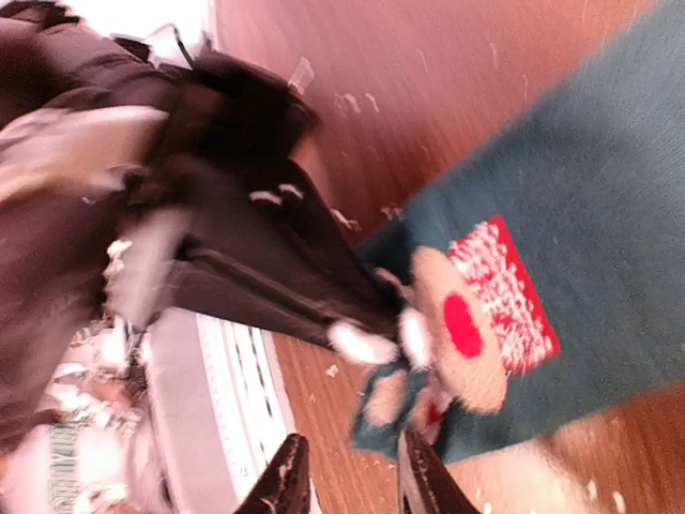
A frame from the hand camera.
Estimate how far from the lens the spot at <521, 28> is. 0.097 m.
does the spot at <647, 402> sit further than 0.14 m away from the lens No.
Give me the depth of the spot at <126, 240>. 0.103 m.
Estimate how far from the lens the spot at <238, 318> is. 0.111 m.
